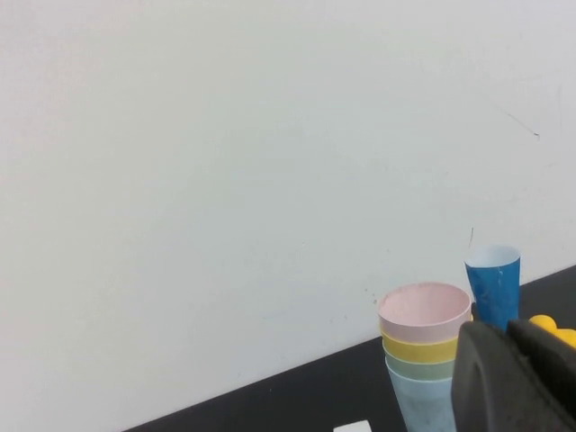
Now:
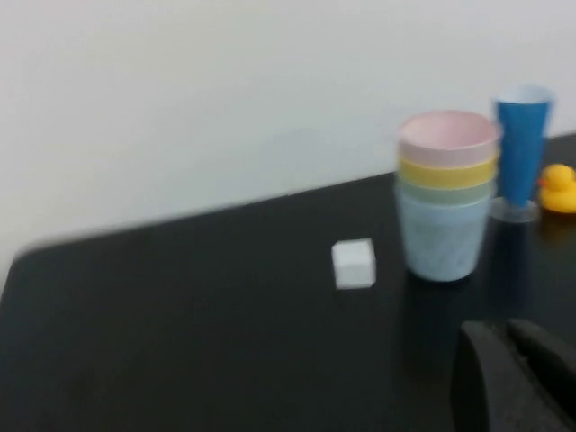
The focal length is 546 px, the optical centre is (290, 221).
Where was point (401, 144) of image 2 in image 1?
[383, 320]
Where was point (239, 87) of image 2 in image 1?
[226, 273]
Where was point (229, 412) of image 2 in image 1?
out of view
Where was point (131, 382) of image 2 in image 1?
out of view
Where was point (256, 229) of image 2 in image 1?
[253, 413]
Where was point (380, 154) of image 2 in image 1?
[369, 318]
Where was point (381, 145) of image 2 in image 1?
[368, 309]
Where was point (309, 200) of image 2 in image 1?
[304, 374]
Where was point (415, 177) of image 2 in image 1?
[399, 353]
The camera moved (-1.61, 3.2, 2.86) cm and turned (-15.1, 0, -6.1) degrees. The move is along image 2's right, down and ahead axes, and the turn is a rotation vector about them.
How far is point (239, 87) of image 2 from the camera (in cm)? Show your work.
Same point in image 1: (226, 273)
Lens distortion: small
Corrected for the turn = (226, 273) rotated by (15.1, 0, 6.1) degrees = (228, 121)
Shift in y = 121 - 87 = 34 px
Pixels from centre = 121 - 221 = -100 px
Depth = (focal length · move down - pixels from centre · move ahead) / shift = (546 · 3.2 - (-100) · 2.86) / 34 = (1747.2 - (-286)) / 34 = 2033.2 / 34 = 59.8 cm
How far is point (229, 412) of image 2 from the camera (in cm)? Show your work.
Same point in image 1: out of view, so can't triangulate
Depth by eye ≈ 39.0 cm
